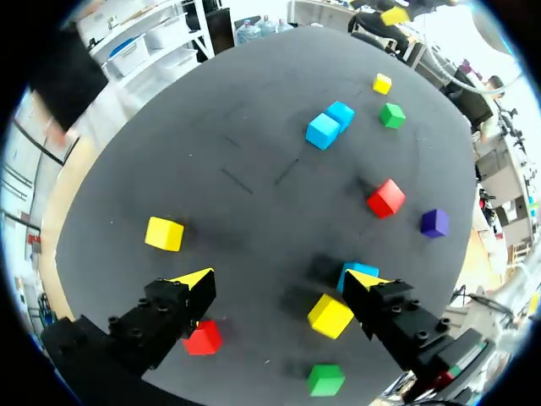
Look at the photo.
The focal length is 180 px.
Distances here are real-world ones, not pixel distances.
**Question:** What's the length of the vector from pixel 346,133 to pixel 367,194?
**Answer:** about 95 mm

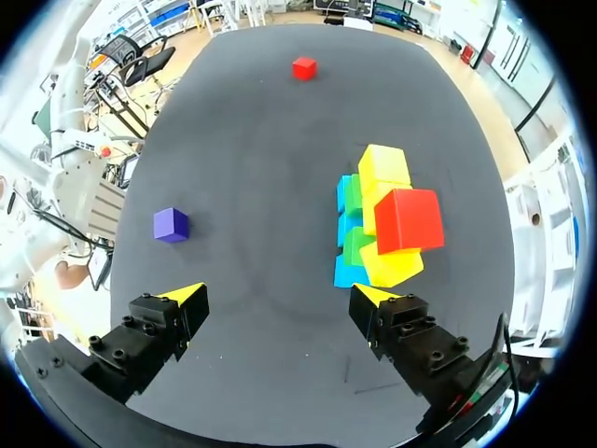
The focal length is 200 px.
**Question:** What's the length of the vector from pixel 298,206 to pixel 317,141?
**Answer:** about 91 mm

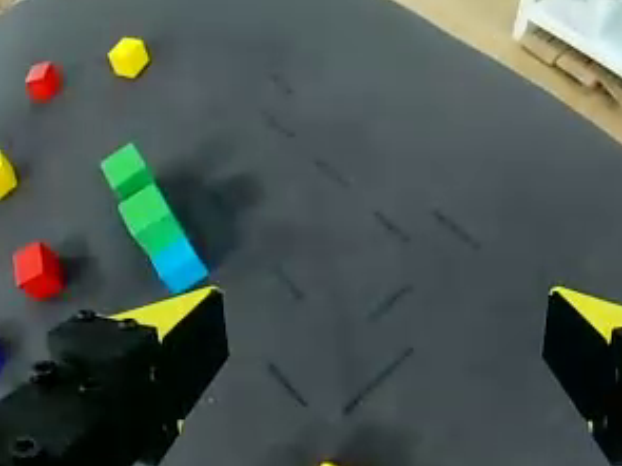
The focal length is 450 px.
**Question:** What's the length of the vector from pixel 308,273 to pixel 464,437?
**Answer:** about 151 mm

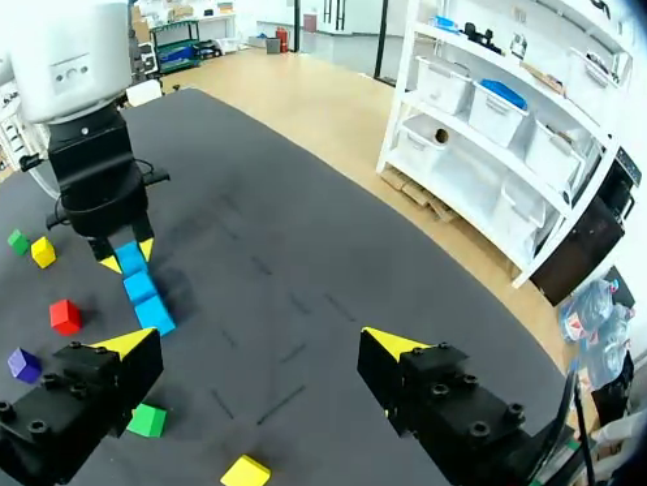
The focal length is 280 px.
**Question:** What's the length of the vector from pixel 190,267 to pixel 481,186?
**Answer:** about 1647 mm

